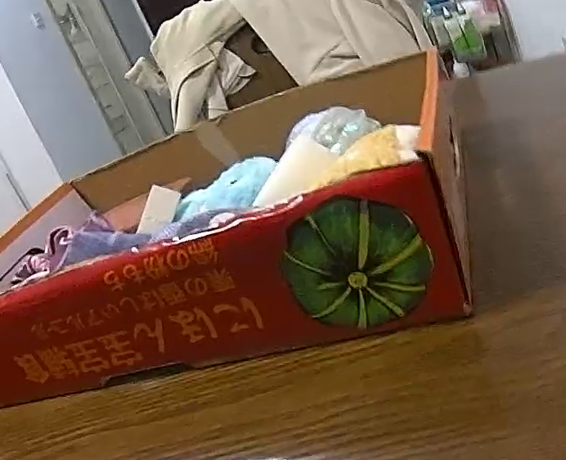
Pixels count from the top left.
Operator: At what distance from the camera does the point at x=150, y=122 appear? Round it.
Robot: From where the picture was taken, the point at x=150, y=122 is about 423 centimeters away.
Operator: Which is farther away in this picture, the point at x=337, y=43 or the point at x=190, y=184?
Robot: Seen from the camera, of the point at x=337, y=43 and the point at x=190, y=184 the further one is the point at x=337, y=43.
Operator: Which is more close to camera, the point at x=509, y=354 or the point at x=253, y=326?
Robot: Of the point at x=509, y=354 and the point at x=253, y=326, the shallower in depth is the point at x=509, y=354.
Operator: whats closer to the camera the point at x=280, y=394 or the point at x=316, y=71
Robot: Of the point at x=280, y=394 and the point at x=316, y=71, the one in front from the camera's view is the point at x=280, y=394.
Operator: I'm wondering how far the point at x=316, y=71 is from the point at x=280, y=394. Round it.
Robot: The point at x=280, y=394 and the point at x=316, y=71 sit about 93 centimeters from each other.
